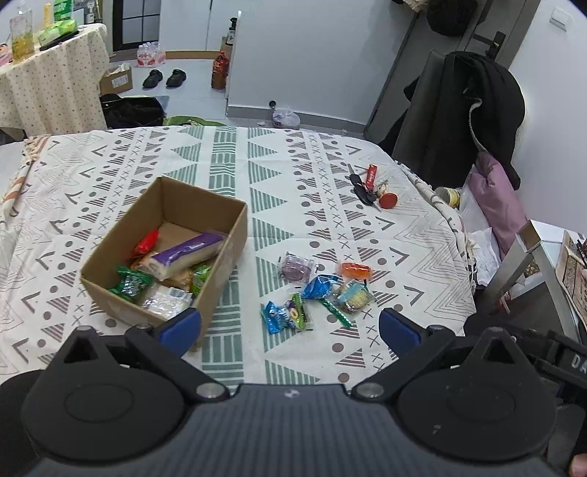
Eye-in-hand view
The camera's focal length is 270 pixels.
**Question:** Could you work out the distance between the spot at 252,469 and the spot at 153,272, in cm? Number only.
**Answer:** 34.4

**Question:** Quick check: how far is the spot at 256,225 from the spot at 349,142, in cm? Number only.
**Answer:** 39.8

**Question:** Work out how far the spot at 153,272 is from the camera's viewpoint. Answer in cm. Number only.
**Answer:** 33.2

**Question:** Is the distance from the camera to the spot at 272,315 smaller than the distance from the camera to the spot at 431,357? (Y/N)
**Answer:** N

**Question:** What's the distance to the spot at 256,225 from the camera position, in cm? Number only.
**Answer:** 47.6

